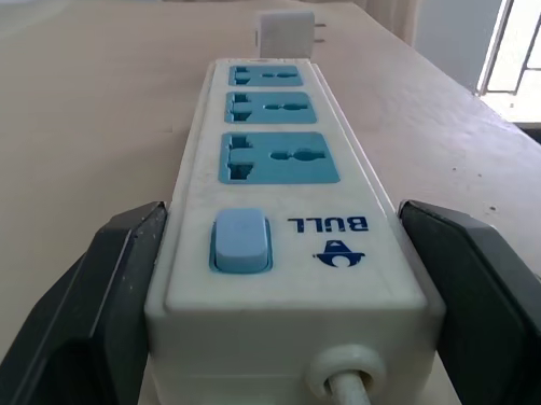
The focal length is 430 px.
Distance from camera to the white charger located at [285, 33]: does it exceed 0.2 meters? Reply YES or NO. YES
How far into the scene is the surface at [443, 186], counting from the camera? approx. 18 centimeters
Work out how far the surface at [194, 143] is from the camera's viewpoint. approx. 14 centimeters
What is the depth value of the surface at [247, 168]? approx. 12 centimeters
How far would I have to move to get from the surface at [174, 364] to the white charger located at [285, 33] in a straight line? approx. 25 centimeters
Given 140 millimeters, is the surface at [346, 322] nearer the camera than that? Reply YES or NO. YES
